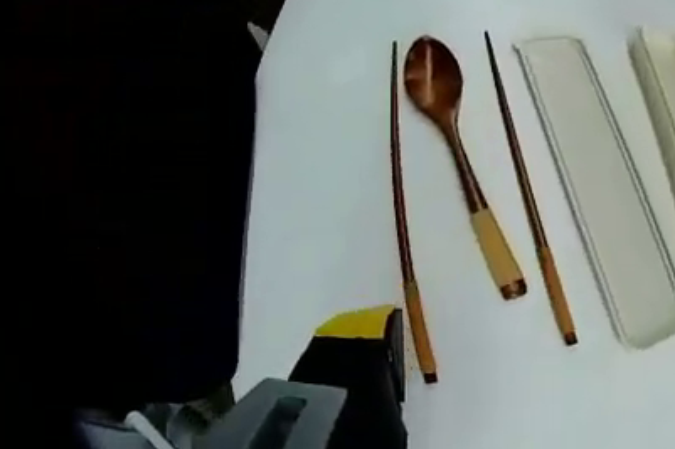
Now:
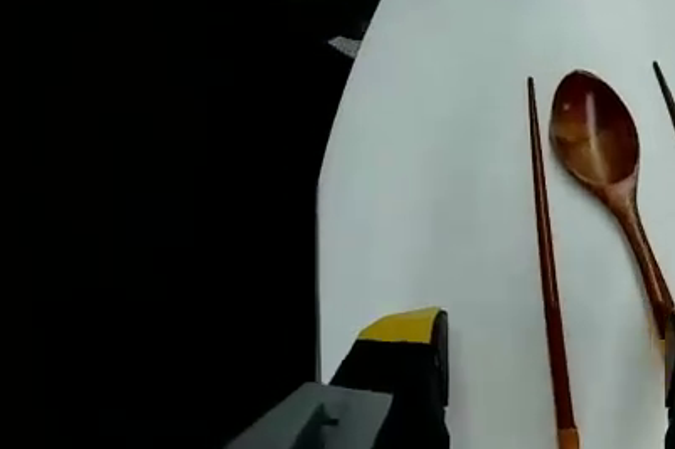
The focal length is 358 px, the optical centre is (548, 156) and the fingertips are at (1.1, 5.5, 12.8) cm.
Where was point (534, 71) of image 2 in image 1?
[398, 36]
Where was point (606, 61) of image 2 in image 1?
[454, 31]
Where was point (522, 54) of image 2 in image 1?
[393, 24]
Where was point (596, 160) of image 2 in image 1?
[430, 94]
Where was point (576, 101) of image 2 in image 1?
[420, 56]
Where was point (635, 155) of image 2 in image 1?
[459, 92]
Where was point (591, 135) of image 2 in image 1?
[428, 78]
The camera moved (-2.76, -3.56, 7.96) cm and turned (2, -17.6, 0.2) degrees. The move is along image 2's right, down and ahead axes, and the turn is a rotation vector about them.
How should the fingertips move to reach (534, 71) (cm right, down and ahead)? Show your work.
In image 1: (398, 36)
Lens distortion: too large to triangulate
Depth: about 19.8 cm
Right of the camera = (x - centre x) * depth / focal length = (534 - 548) * 19.8 / 358 = -0.8 cm
Down from the camera = (y - centre y) * depth / focal length = (71 - 156) * 19.8 / 358 = -4.7 cm
Offset = (right, down, depth) - fingertips = (-0.8, -4.7, 19.8) - (1.1, 5.5, 12.8) = (-1.9, -10.2, 7.0) cm
Is that point where the fingertips would close? no
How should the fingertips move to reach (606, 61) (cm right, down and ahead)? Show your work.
In image 1: (454, 31)
Lens distortion: too large to triangulate
Depth: about 20.0 cm
Right of the camera: about 3.4 cm
Down from the camera: about -5.5 cm
Offset = (right, down, depth) - fingertips = (3.4, -5.5, 20.0) - (1.1, 5.5, 12.8) = (2.3, -11.0, 7.2) cm
Is that point where the fingertips would close? no
